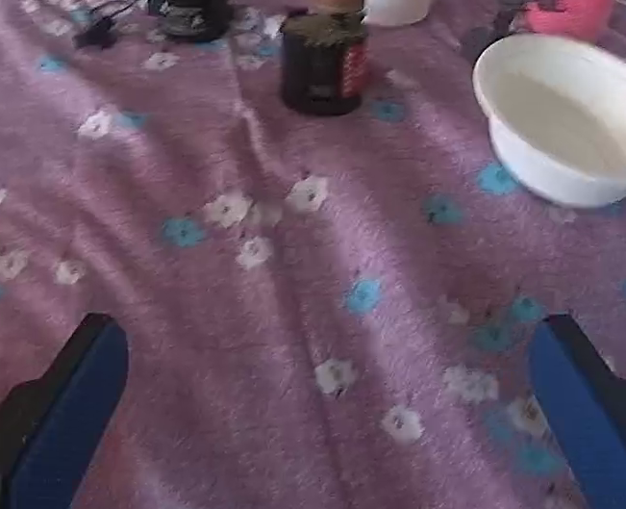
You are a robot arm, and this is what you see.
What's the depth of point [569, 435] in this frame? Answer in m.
0.097
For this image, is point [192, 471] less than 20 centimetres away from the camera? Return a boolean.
False
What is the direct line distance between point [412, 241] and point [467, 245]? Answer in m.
0.034
